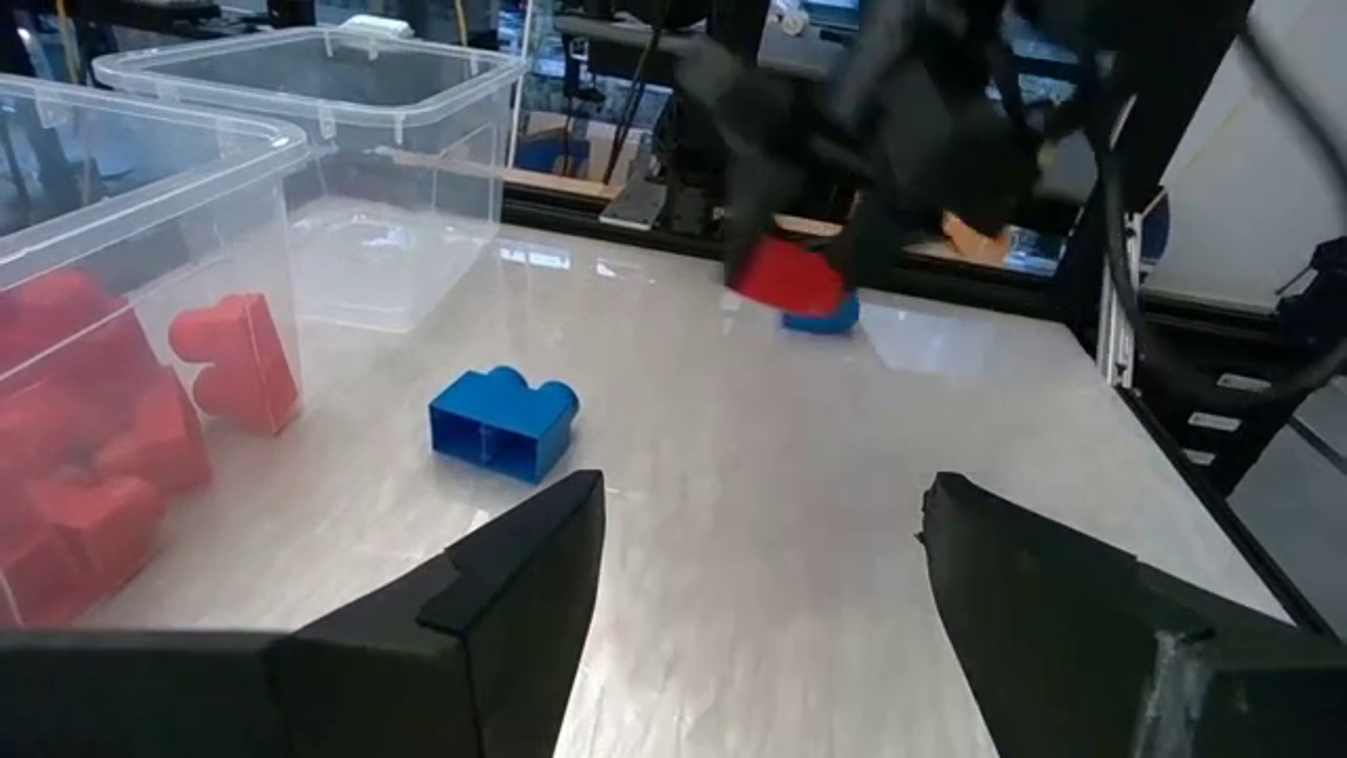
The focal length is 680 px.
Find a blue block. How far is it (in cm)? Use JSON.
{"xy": [497, 420], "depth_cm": 34.2}
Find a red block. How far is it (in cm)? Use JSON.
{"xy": [222, 335], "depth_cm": 30.4}
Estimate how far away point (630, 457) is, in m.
0.379
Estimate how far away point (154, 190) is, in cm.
24.0
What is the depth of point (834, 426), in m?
0.431
